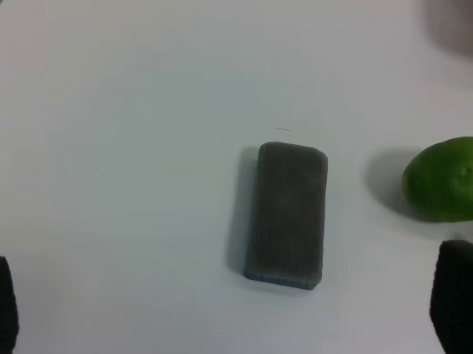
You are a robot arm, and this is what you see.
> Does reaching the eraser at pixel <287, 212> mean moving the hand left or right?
Right.
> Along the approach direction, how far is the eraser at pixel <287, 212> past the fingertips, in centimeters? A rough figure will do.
Around 19 centimeters.
